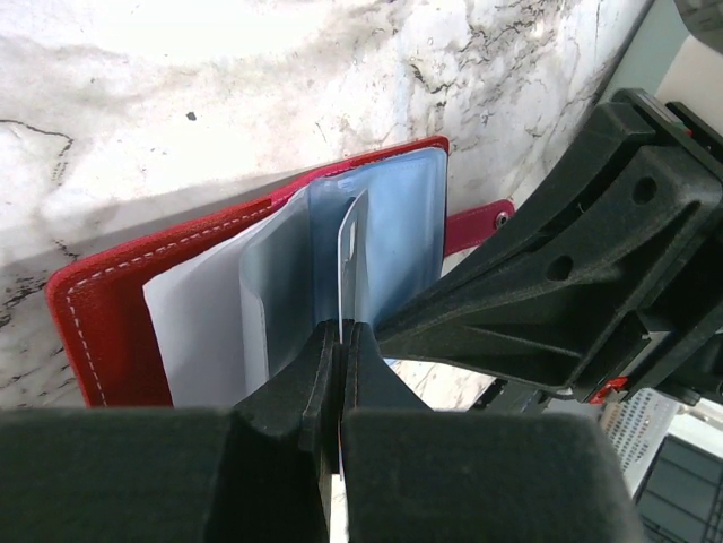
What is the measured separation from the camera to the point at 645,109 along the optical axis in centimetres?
13.7

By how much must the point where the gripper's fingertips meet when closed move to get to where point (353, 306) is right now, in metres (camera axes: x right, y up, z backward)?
(0.002, 0.008, -0.011)

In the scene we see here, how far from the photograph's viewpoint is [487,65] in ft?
0.657

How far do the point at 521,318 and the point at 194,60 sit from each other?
0.448 ft

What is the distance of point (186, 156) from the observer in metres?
0.114

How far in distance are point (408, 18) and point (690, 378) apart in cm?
42.7

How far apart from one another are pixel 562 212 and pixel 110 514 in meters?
0.150

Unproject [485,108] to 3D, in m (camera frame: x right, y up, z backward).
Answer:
(0.057, 0.081, -0.211)

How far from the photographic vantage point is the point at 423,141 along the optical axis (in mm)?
180

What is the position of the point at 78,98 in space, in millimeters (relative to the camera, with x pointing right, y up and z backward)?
(-60, 37, -92)

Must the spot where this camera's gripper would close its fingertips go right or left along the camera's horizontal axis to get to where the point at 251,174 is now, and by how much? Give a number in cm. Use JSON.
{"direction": "left", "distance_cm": 2.7}

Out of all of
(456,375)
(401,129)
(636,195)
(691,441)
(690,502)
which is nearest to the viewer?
(636,195)

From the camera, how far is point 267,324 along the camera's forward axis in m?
0.134

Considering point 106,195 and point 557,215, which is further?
point 557,215

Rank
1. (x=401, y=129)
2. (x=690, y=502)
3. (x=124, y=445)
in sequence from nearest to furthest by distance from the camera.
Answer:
(x=124, y=445) → (x=401, y=129) → (x=690, y=502)

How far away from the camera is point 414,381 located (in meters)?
0.252

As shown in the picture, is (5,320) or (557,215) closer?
(5,320)

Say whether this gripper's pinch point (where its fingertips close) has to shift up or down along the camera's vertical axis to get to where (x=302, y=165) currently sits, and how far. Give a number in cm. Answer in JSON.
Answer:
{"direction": "up", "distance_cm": 5.4}

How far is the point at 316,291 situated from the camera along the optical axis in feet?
0.512

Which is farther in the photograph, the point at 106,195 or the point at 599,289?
the point at 599,289

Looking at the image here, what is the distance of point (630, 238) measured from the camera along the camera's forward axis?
4.84 inches

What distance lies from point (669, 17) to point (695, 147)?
0.265 metres

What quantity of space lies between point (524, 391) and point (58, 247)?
425 mm

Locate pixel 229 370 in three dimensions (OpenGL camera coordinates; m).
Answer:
(-0.042, -0.029, -0.138)

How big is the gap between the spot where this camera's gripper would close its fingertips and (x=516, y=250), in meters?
0.068

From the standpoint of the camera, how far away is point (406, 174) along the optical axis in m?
0.169

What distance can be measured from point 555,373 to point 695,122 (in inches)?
4.01
